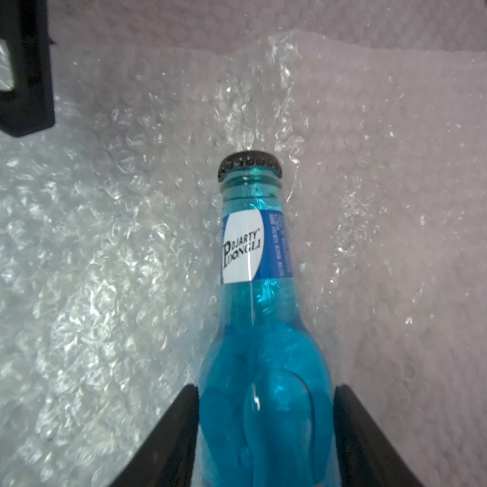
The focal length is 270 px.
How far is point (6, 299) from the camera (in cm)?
12.3
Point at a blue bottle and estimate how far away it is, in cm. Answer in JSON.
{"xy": [265, 384], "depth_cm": 8.6}
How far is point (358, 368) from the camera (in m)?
0.153
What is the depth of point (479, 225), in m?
0.182
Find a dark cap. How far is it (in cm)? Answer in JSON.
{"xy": [244, 159], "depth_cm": 11.5}
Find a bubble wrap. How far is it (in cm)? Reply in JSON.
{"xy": [49, 242], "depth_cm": 12.9}
